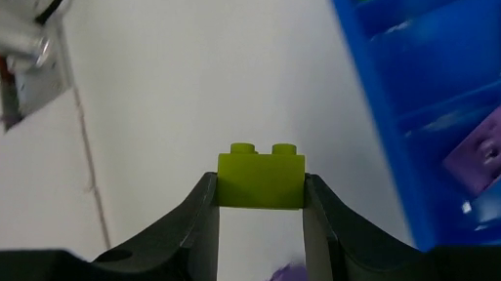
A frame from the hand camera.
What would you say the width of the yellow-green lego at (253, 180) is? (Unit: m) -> 0.019
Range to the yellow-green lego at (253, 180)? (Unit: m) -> 0.138
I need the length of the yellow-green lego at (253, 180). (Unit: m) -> 0.031
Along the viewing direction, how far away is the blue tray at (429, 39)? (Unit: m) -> 0.290
